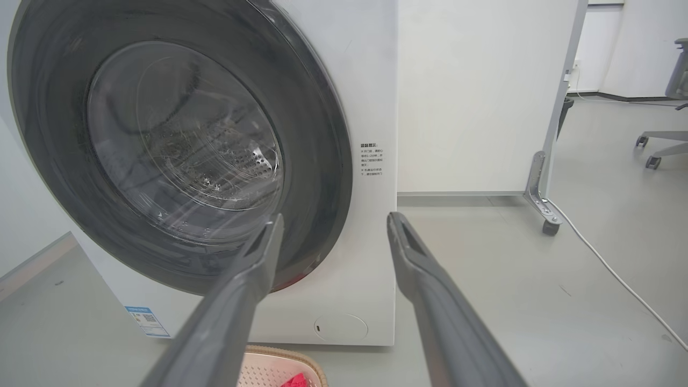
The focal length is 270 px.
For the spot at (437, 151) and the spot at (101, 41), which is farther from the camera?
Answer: When the spot at (437, 151) and the spot at (101, 41) are compared by camera distance, the farther is the spot at (437, 151).
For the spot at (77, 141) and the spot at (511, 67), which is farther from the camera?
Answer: When the spot at (77, 141) and the spot at (511, 67) are compared by camera distance, the farther is the spot at (511, 67).
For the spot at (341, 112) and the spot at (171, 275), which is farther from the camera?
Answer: When the spot at (341, 112) and the spot at (171, 275) are compared by camera distance, the farther is the spot at (171, 275).
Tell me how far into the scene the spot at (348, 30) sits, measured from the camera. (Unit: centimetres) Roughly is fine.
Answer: The estimated depth of the spot at (348, 30) from the camera is 30 cm.
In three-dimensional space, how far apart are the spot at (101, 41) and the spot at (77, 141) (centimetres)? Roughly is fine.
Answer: The vector from the spot at (101, 41) to the spot at (77, 141) has a length of 17 cm.
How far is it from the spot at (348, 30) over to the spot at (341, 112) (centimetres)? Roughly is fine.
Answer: The spot at (341, 112) lies at a distance from the spot at (348, 30) of about 9 cm.
